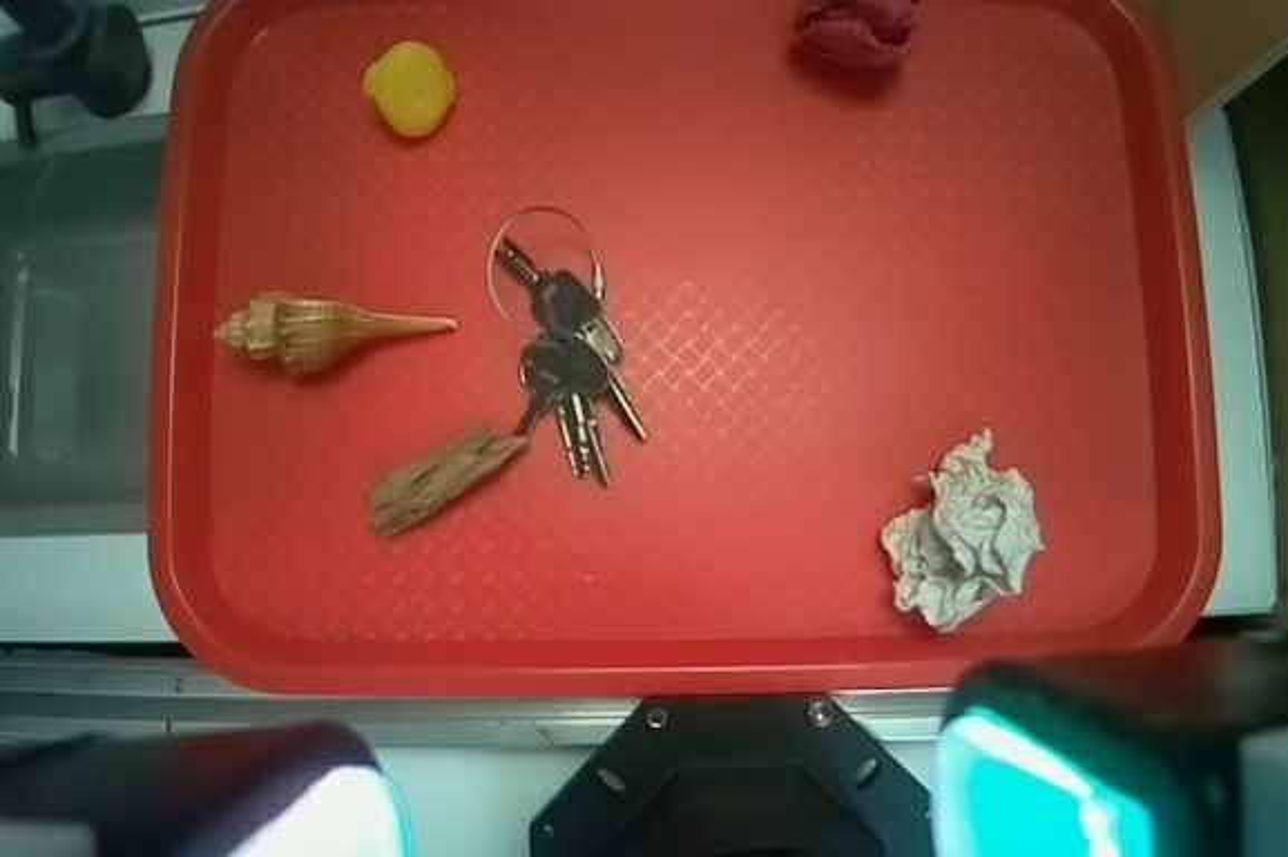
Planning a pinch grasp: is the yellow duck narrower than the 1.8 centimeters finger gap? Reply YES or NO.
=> NO
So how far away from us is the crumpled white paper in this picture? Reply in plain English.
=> The crumpled white paper sits about 26.8 centimeters away.
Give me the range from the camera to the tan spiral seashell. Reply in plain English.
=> I'd estimate 26.5 centimeters.
